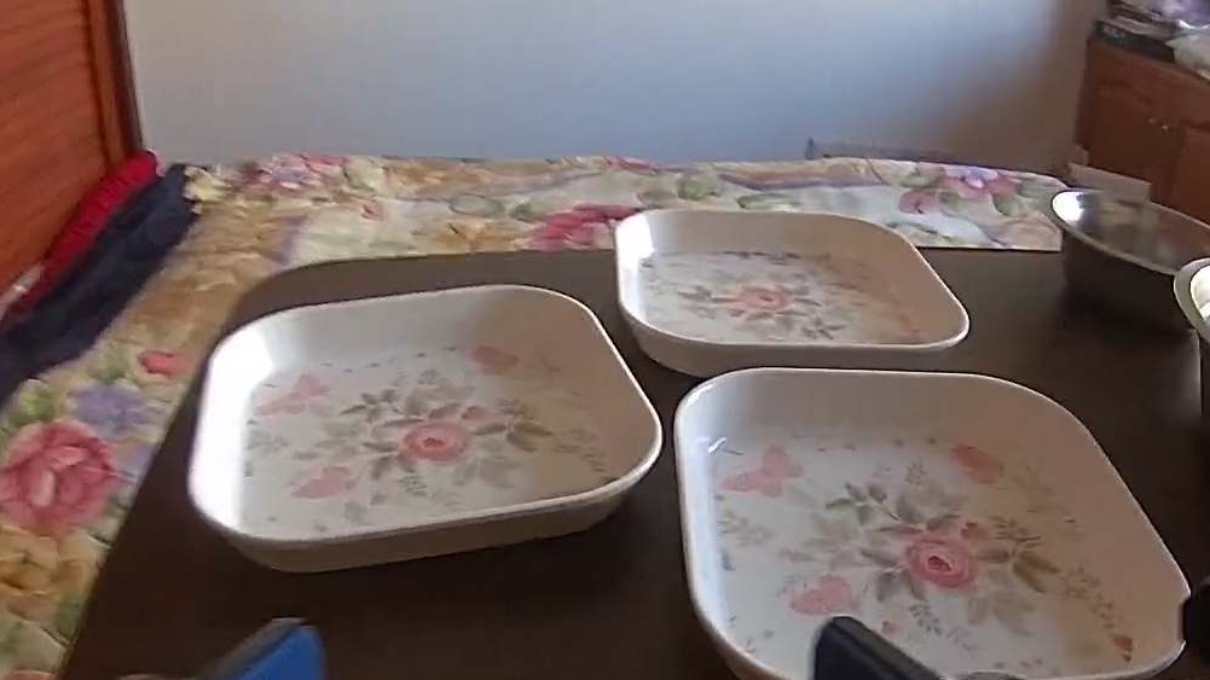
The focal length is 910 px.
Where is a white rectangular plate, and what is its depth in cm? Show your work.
Position in the image: (397, 428)
Endpoints: (192, 453), (644, 397)
Size in pixels = sqrt((644 - 192)**2 + (453 - 397)**2) = 455 px
Physical size ~ 14.9 cm
Distance = focal length * physical size / size in pixels = 910 * 14.9 / 455 = 29.8 cm
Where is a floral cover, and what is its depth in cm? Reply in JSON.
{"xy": [48, 482], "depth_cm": 61.6}
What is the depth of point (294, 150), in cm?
202.3
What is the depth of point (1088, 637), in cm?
22.4
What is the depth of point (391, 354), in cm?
35.7
